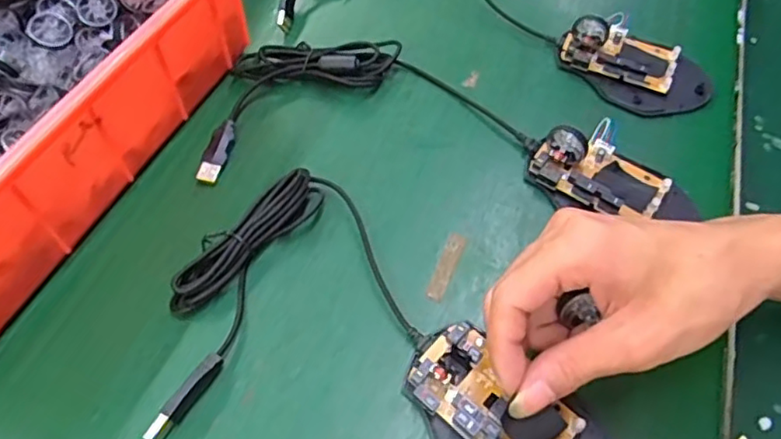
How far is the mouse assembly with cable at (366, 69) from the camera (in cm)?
40.6
